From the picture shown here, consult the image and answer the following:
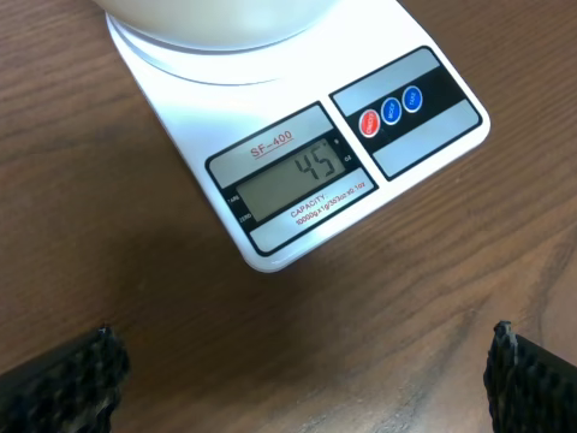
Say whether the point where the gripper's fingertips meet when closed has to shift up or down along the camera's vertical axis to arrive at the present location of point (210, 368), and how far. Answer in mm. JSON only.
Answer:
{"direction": "down", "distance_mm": 34}

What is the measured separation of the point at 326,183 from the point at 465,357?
0.345ft

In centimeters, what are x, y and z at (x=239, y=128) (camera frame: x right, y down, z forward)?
(-2.4, -4.3, 19.4)

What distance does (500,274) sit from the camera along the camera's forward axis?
0.19m

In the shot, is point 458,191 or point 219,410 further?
point 458,191

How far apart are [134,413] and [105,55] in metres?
0.20

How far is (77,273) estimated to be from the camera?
0.629ft

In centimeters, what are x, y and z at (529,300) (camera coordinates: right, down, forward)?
(12.0, 4.2, 18.6)

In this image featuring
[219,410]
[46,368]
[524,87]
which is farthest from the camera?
[524,87]

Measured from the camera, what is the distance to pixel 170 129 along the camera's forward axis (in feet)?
0.63

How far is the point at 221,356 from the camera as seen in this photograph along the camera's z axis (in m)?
0.18

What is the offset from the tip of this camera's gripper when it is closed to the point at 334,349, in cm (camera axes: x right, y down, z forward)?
(1.7, 2.8, 8.4)

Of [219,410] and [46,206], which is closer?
[219,410]

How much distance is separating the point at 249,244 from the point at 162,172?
2.65 inches

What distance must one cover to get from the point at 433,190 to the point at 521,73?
10.3 cm

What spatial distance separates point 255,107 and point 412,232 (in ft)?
0.34

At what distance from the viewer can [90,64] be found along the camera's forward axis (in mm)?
233

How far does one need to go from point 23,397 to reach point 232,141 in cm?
14.2

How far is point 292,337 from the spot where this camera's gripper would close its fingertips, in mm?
89

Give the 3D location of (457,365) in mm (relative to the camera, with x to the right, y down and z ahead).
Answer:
(79, 69, 177)

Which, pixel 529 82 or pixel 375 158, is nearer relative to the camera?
pixel 375 158

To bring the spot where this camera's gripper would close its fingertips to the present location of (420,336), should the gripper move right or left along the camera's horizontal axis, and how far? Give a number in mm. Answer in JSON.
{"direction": "right", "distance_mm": 58}

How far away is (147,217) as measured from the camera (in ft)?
0.66

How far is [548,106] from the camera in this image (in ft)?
0.74

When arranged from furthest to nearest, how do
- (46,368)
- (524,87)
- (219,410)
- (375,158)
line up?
(524,87) > (375,158) > (219,410) > (46,368)

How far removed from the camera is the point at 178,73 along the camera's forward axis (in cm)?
19.5

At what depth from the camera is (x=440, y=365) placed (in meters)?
0.18
